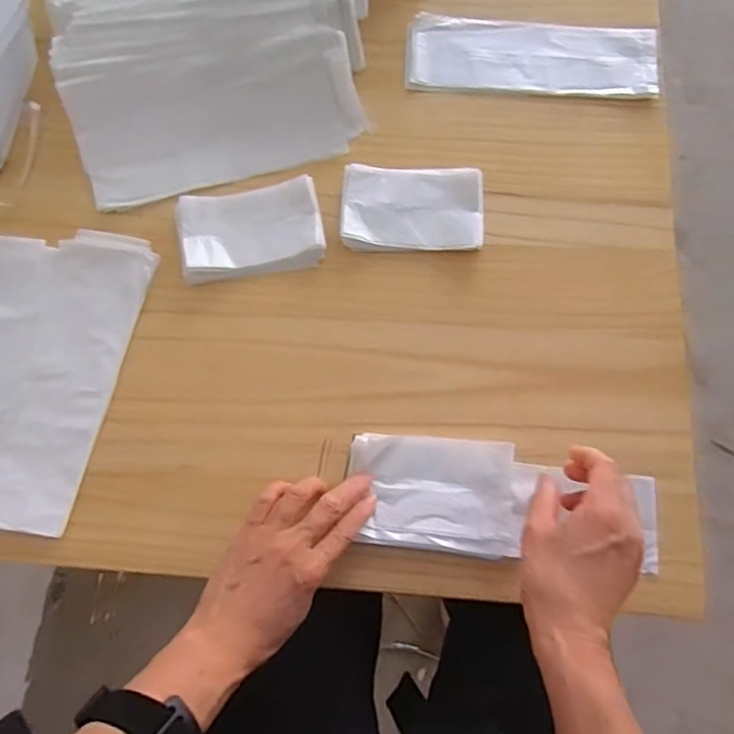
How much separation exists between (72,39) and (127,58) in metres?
0.050

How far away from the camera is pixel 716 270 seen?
101.6cm

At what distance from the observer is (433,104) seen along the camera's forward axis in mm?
578

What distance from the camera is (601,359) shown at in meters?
0.505

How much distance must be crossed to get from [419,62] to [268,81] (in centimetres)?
15.6

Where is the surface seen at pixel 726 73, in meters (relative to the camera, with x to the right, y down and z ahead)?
(0.701, -0.572, 1.111)

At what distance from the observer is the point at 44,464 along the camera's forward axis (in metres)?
0.513

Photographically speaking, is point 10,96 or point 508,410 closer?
point 508,410

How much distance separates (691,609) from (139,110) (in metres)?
0.630

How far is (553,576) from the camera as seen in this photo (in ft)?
1.214

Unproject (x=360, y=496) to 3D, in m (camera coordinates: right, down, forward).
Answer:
(-0.004, 0.100, 0.485)

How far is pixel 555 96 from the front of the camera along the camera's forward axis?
571mm

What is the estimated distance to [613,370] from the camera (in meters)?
0.504

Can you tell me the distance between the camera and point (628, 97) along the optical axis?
22.18 inches

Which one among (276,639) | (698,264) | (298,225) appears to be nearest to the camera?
(276,639)

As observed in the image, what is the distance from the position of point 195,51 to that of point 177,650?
494 mm

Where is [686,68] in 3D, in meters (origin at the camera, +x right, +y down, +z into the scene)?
(0.640, -0.596, 1.139)

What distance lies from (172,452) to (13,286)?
210mm

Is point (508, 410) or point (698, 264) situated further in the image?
point (698, 264)

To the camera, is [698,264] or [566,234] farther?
[698,264]

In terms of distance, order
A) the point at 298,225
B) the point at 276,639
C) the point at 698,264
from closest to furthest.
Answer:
the point at 276,639 < the point at 298,225 < the point at 698,264

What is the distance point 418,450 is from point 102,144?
40.5cm

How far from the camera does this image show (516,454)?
19.74 inches
